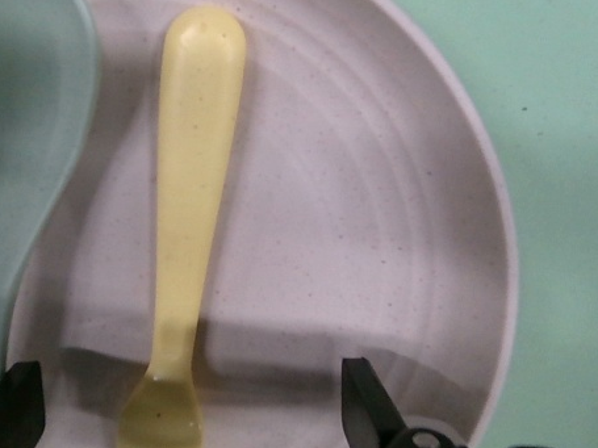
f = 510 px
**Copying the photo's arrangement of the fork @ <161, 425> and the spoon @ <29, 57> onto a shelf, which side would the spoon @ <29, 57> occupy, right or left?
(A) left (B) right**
A

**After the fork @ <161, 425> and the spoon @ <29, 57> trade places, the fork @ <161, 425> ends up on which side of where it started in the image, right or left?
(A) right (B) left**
B

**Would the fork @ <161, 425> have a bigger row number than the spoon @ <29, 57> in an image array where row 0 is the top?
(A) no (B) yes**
B

